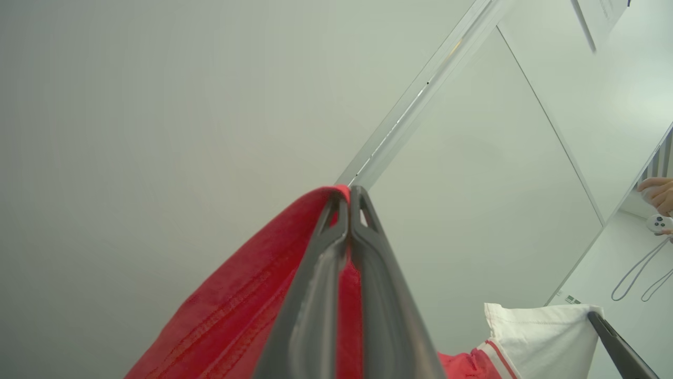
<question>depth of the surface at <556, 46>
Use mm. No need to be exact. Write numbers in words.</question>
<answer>Six hundred twenty-six millimetres</answer>
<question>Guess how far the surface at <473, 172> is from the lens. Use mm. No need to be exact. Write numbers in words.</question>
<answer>Six hundred fifty millimetres</answer>
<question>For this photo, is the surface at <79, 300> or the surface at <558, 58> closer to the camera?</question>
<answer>The surface at <79, 300></answer>
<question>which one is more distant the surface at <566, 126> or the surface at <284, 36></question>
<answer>The surface at <566, 126></answer>
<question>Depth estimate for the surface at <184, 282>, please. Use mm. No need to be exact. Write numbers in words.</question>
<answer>Four hundred seventy-five millimetres</answer>
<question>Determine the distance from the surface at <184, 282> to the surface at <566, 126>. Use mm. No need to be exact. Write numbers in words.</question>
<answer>One thousand thirty-eight millimetres</answer>
